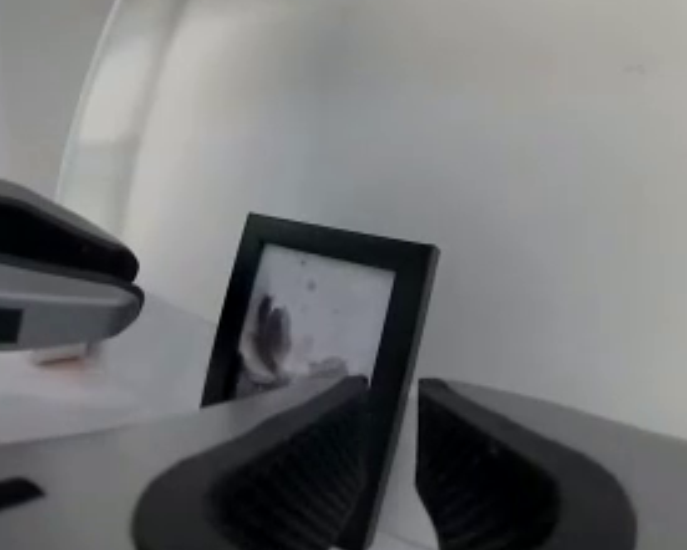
Which of the spot at pixel (665, 369) and the spot at pixel (205, 143) is the camera farther from?
=> The spot at pixel (205, 143).
Which is farther from the spot the photo was taken from, the spot at pixel (481, 177) or the spot at pixel (359, 342)?
=> The spot at pixel (481, 177).
Nearer to camera: the spot at pixel (392, 212), or the spot at pixel (533, 240)?
=> The spot at pixel (533, 240).
Distance of the spot at pixel (514, 362) from the lens?
=> ~19.6 cm.
What's the 3D distance the spot at pixel (665, 369) to the spot at pixel (514, 362)?
=> ~8.2 cm.
How far would I have to move to get from the spot at pixel (533, 240) to the spot at pixel (392, 212) in a straight line?
=> ~9.1 cm.
Estimate the real-world distance between the spot at pixel (481, 177) and the spot at pixel (359, 342).
=> ~11.9 cm.
